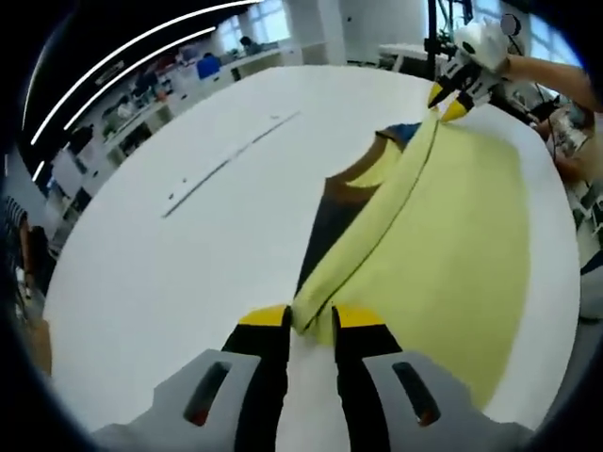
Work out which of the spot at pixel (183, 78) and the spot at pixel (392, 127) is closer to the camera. The spot at pixel (392, 127)
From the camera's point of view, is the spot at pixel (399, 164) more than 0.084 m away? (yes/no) Yes
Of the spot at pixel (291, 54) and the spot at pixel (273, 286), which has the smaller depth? The spot at pixel (273, 286)
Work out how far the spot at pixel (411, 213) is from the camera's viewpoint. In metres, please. Around 0.167 m
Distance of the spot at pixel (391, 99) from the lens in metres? Around 0.332 m
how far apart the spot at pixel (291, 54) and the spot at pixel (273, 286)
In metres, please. Around 3.161 m
